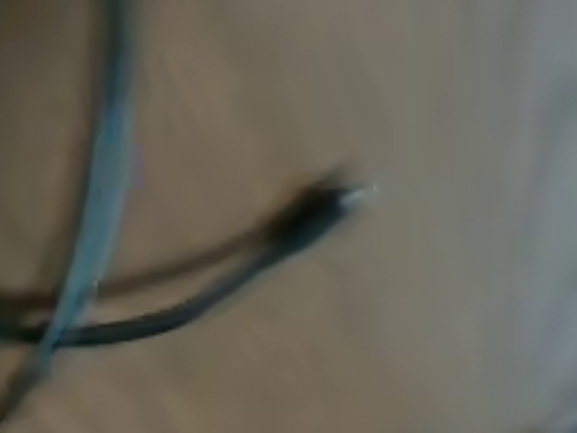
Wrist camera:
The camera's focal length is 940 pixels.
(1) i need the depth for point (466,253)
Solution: approximately 0.313 meters
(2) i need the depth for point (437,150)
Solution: approximately 0.266 meters
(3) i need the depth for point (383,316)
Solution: approximately 0.290 meters
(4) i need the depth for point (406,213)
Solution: approximately 0.270 meters
